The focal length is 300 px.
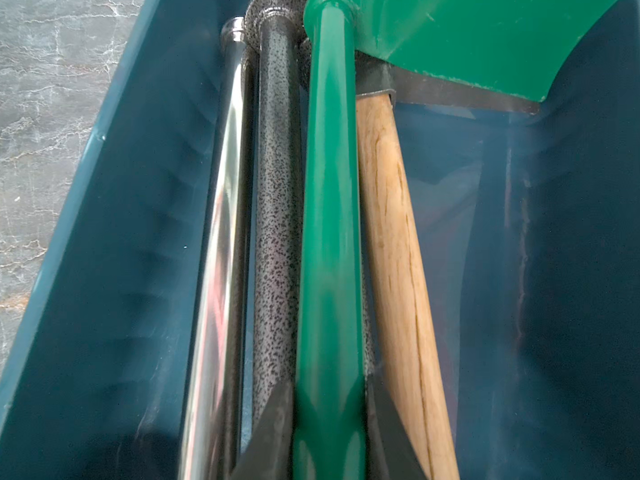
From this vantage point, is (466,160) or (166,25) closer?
(166,25)

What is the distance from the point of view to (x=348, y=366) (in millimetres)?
87

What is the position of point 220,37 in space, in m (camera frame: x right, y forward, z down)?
(-0.063, 0.193, -0.120)

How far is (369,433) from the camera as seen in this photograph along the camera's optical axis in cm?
7.8

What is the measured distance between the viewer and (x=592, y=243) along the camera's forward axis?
0.495 ft

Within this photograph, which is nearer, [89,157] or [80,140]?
[89,157]

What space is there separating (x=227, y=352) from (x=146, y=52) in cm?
13.7

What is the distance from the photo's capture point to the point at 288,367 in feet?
0.384

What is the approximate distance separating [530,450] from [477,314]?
0.225ft

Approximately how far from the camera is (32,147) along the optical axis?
0.217m

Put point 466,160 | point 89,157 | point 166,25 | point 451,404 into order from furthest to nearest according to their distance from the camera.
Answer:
point 466,160 → point 451,404 → point 166,25 → point 89,157

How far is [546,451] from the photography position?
0.500 ft

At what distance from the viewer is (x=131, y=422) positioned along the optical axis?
0.166 m

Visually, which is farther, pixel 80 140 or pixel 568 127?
pixel 80 140

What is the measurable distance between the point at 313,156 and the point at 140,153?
9.4 cm

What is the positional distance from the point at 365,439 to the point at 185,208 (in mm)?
161

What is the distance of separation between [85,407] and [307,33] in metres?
0.205

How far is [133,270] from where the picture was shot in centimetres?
16.0

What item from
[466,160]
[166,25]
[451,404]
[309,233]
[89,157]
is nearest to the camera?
[309,233]

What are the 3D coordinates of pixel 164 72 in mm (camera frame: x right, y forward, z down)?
(-81, 158, -82)

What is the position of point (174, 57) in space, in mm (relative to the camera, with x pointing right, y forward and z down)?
(-78, 162, -91)

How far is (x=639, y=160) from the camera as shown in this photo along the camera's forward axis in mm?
135

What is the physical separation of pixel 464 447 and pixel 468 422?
0.012 meters
